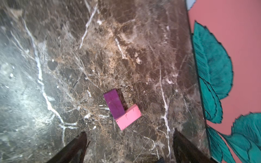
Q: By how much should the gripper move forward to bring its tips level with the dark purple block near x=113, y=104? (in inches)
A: 3.9in
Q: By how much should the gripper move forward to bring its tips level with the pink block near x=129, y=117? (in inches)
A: 3.9in
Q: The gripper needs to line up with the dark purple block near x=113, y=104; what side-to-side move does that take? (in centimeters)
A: 3.6cm to the left
